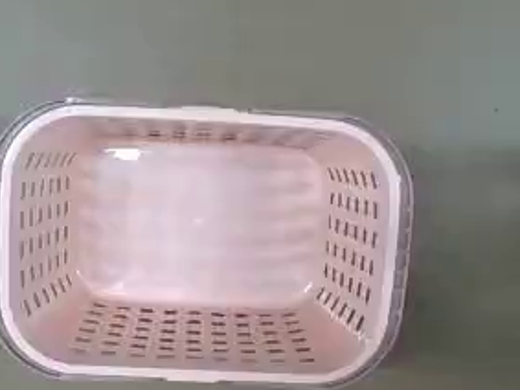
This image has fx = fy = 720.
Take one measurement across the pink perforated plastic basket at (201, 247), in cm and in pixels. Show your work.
Actual span ~ 19.9 cm
Edges: (189, 381), (204, 107)
Span in pixels = sqrt((204 - 189)**2 + (381 - 107)**2) = 274 px
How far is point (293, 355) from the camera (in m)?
0.568
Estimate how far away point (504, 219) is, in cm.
69.4
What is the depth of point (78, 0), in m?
0.638
